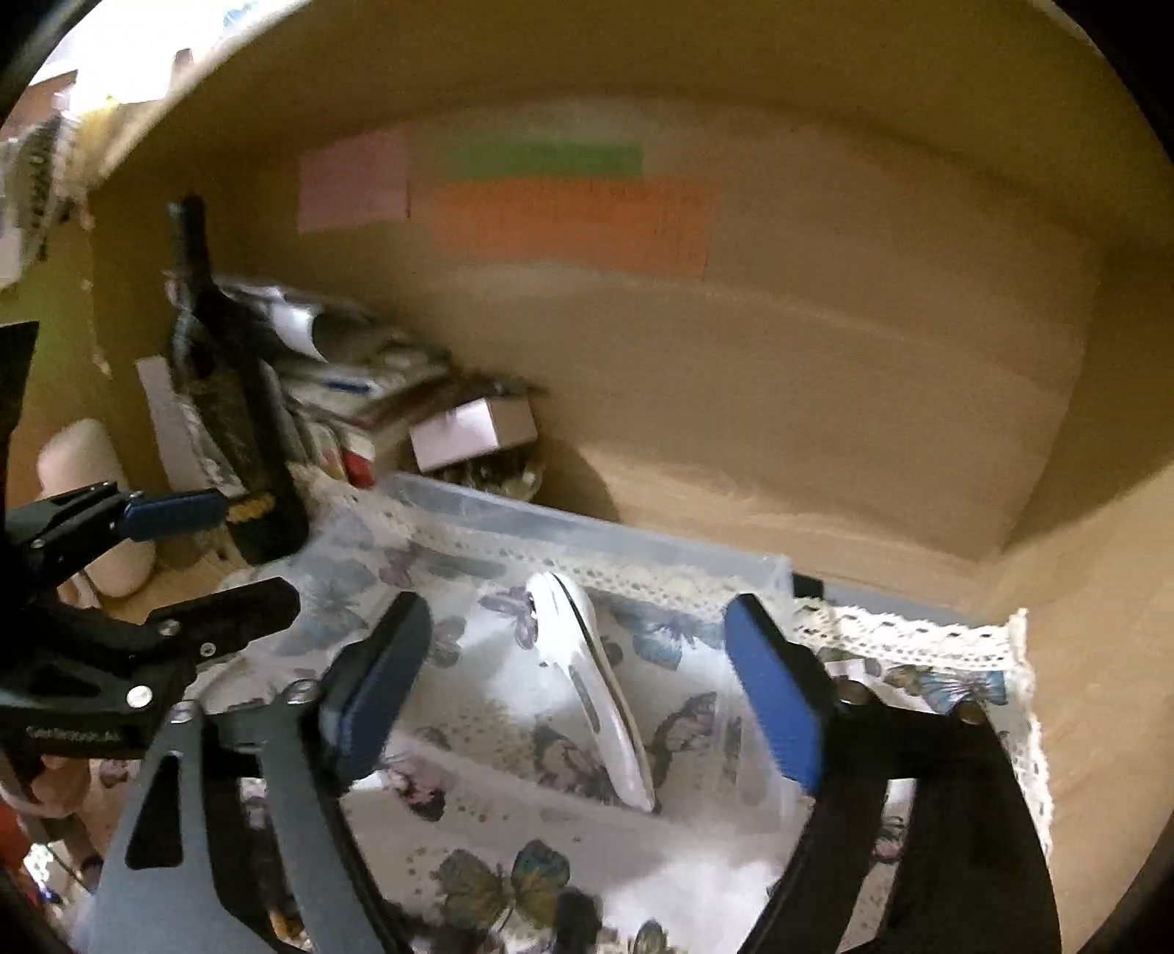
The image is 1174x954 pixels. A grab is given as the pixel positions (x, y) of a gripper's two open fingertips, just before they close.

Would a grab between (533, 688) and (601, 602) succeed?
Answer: No

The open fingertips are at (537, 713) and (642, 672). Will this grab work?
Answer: Yes

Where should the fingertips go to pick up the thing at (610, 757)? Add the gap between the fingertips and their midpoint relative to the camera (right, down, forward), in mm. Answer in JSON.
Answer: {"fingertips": [[555, 705], [629, 689]], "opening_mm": 42, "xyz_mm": [9, 114, 228]}

